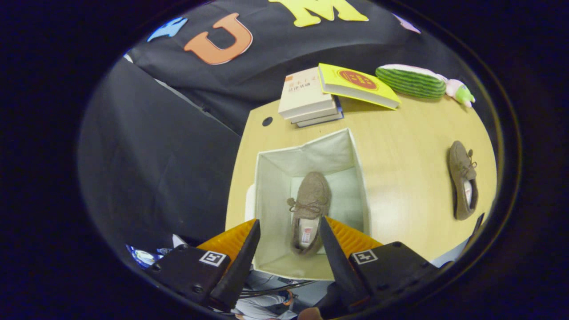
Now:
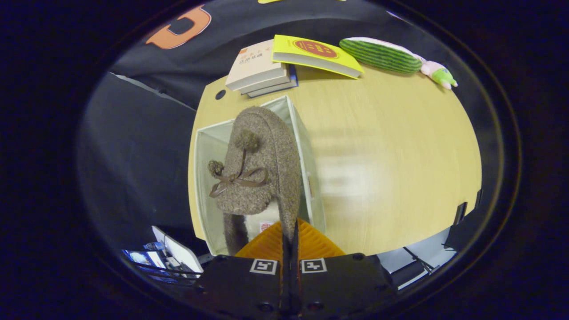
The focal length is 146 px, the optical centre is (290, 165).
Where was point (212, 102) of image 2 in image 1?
[259, 129]
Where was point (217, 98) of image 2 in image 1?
[263, 124]
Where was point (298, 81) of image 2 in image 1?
[343, 112]
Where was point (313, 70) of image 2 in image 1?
[356, 101]
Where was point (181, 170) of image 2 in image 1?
[216, 190]
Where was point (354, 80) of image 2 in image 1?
[393, 111]
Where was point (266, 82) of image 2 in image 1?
[316, 113]
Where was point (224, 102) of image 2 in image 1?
[271, 130]
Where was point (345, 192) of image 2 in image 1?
[388, 218]
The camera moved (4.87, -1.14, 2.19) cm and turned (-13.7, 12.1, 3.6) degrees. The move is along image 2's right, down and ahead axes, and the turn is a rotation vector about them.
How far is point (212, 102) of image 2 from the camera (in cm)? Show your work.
Match in image 1: (259, 129)
Lens distortion: too large to triangulate
Estimated depth ≈ 50.0 cm
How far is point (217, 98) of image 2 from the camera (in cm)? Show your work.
Match in image 1: (263, 124)
Lens distortion: too large to triangulate
Estimated depth ≈ 49.4 cm
